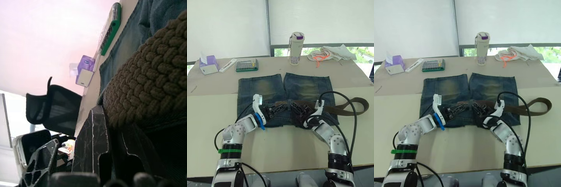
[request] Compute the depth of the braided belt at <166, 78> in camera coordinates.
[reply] 5.9 centimetres
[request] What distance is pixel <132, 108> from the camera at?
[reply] 6.5 centimetres
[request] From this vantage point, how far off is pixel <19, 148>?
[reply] 18.8 centimetres
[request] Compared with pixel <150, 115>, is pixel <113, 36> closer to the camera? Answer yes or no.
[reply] no
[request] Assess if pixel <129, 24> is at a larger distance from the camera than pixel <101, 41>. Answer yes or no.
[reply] no
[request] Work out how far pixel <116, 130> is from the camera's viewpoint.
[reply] 7.0 centimetres
